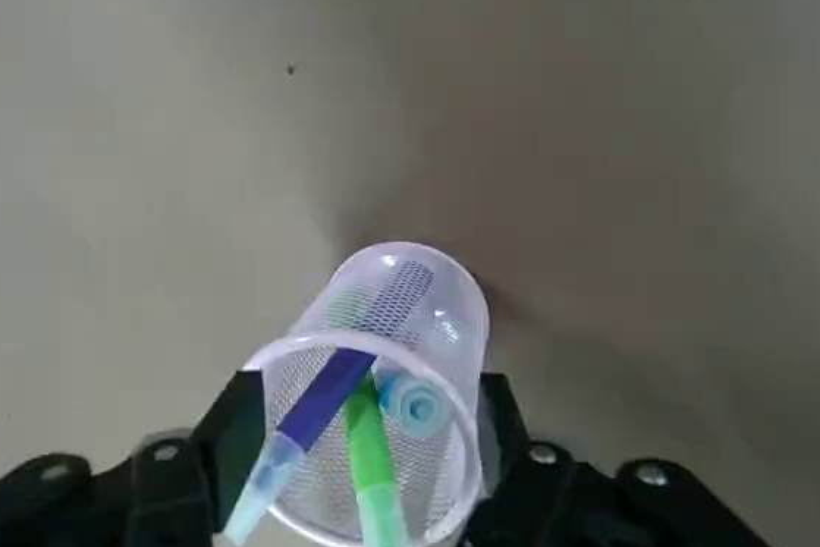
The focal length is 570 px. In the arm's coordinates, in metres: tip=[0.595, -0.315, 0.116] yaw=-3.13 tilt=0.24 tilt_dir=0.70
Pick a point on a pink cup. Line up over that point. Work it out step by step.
Pink cup: at (448, 308)
Going straight down, the gripper lands at: (399, 335)
Error right in the picture: about 0.012 m
Error up in the picture: about -0.006 m, after correcting for the viewing angle (in raw pixels, the point is above the landing spot)
Picture right, in the arm's axes = (cos(yaw), sin(yaw)) = (cos(-3.13), sin(-3.13)) = (-1.000, -0.012)
Picture up, in the arm's axes = (-sin(yaw), cos(yaw)) = (0.012, -1.000)
Move = error right * picture right + error up * picture up = 0.012 * (-1.000, -0.012) + (-0.006) * (0.012, -1.000) = (-0.012, 0.006) m
Goal = tip + move = (0.595, -0.315) + (-0.012, 0.006) = (0.583, -0.309) m
Distance to move = sqrt((-0.012)^2 + 0.006^2) = 0.013 m
Lined up already (within 0.02 m)? 0.013 < 0.02, so yes
